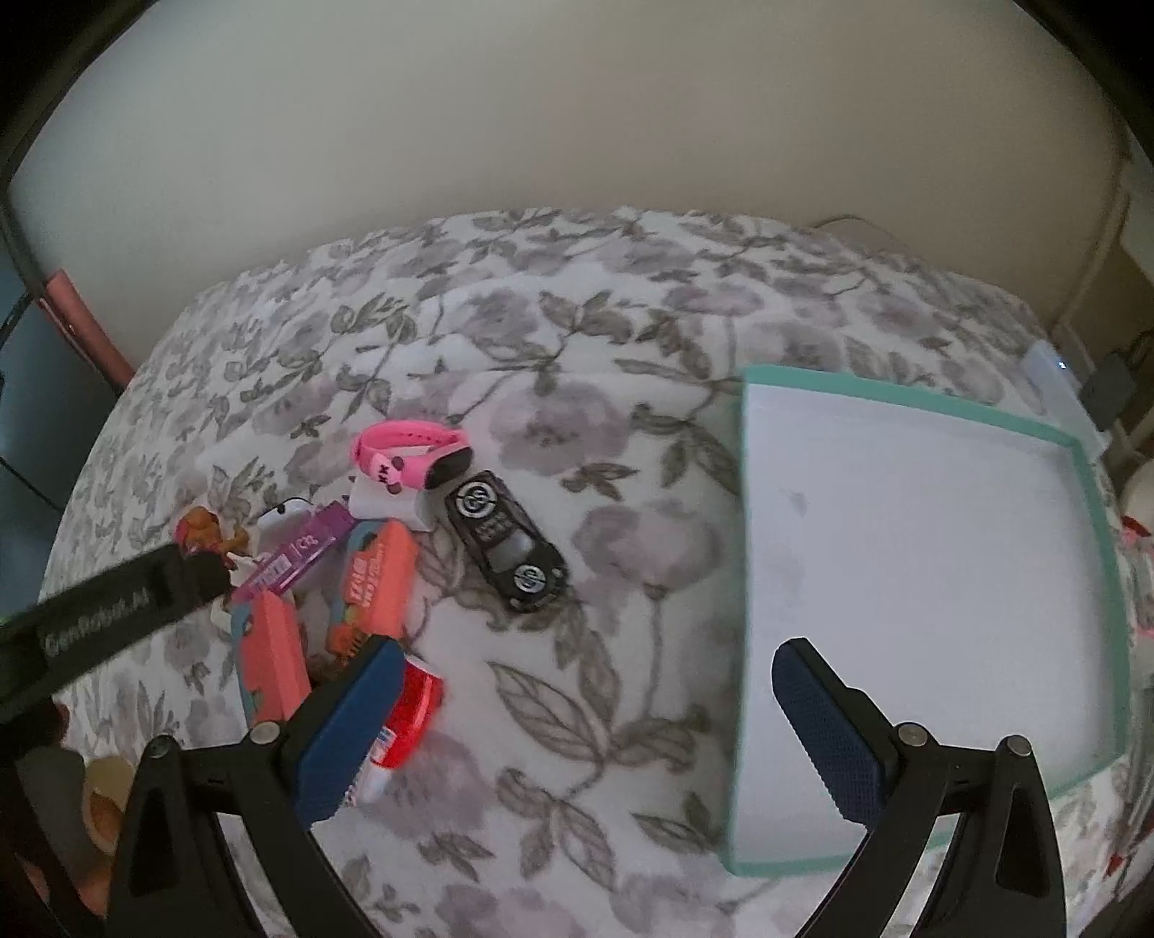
The length of the toy car at pixel (505,551) is what? [centimeters] 6.6 cm.
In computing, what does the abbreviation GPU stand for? Graphics processing unit
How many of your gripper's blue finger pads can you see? Two blue pads
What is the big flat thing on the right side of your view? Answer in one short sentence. It is a white board or tray with a green border.
In the real world, how wide is the toy car at pixel (505,551)? [centimeters] 3.0 cm.
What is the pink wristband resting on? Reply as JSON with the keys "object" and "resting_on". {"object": "pink wristband", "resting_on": "small white block"}
